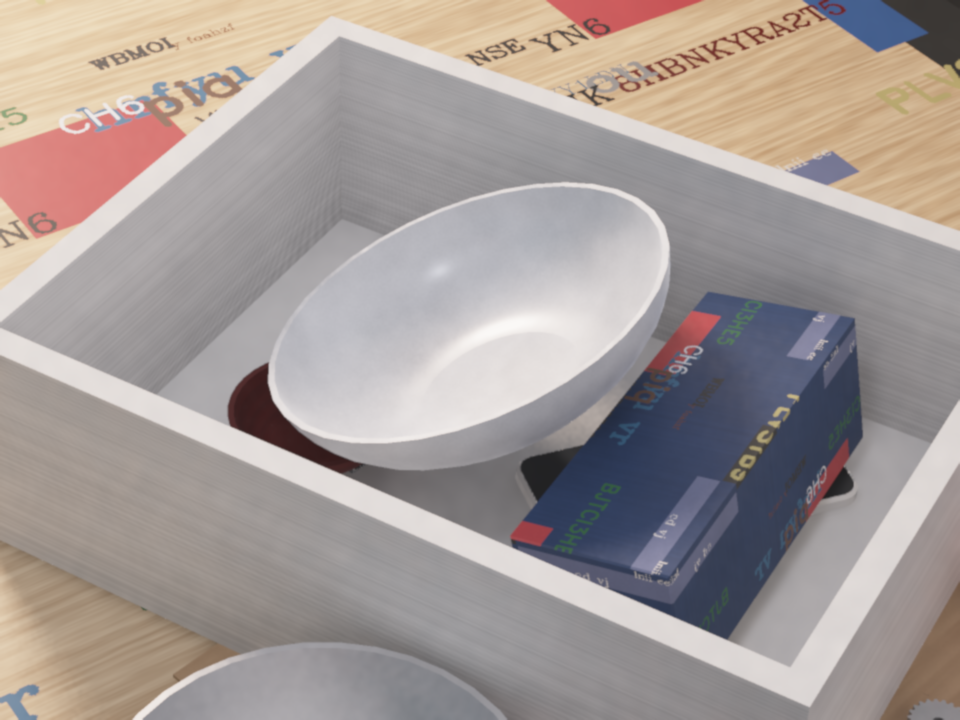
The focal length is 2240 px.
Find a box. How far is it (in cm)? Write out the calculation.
Position in the image: (708, 462)
Edges: (625, 394), (808, 516)
Span in the image = sqrt((808 - 625)^2 + (516 - 394)^2) = 220 px
Actual span: about 10.2 cm
Depth = focal length * actual span / span in the image = 2240 * 10.2 / 220 = 103.9 cm
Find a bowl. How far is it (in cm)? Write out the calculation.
Position in the image: (475, 327)
Edges: (285, 415), (668, 245)
Span in the image = sqrt((668 - 285)^2 + (415 - 245)^2) = 419 px
Actual span: about 18.7 cm
Depth = focal length * actual span / span in the image = 2240 * 18.7 / 419 = 100.0 cm
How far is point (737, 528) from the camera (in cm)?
96.1
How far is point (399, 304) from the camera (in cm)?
109.8
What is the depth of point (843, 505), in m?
1.058
